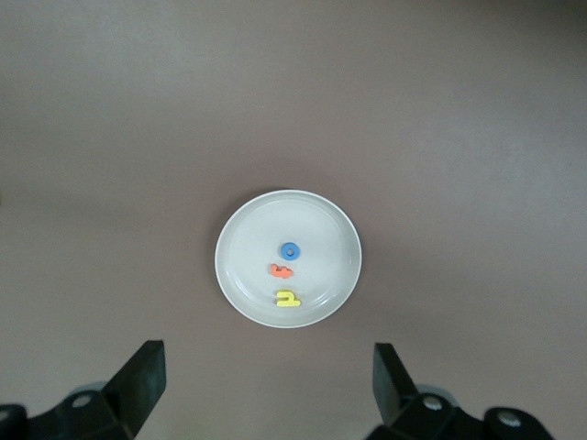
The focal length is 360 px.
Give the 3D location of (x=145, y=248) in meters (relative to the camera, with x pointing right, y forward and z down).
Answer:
(-0.207, 0.487, 0.038)

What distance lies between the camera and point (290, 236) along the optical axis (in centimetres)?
49.1

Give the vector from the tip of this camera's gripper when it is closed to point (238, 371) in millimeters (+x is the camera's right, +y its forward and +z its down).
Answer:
(-76, 377, 170)

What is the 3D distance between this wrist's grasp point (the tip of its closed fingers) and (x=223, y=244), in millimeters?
324

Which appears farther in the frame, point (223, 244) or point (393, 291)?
point (393, 291)

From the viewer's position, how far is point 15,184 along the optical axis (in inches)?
17.95

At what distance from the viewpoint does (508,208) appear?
50.8cm

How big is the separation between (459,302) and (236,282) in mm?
338

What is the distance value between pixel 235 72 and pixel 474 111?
1.047ft

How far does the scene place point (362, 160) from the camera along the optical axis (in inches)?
18.84

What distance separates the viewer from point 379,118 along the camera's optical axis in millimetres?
467

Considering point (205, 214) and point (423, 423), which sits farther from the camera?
point (205, 214)

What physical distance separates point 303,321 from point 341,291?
2.78 inches

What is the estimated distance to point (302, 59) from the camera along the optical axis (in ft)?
1.453

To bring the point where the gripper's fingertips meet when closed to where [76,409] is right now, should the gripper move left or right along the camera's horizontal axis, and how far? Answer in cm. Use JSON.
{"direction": "left", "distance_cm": 5.2}

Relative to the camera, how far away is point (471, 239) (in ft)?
1.693

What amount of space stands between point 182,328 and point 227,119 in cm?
30.5

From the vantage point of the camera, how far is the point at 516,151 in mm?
489

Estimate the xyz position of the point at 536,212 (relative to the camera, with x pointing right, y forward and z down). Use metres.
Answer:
(0.350, 0.513, -0.013)

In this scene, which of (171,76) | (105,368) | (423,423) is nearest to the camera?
(423,423)

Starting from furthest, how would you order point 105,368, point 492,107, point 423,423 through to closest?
point 105,368 > point 492,107 > point 423,423

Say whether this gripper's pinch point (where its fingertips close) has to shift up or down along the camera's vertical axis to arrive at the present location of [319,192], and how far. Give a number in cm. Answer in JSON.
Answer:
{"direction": "up", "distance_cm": 9.9}

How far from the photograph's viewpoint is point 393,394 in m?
0.117

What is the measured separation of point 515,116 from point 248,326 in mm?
476

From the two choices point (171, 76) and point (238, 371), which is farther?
point (238, 371)

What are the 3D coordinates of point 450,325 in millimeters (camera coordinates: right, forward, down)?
(240, 546, 162)
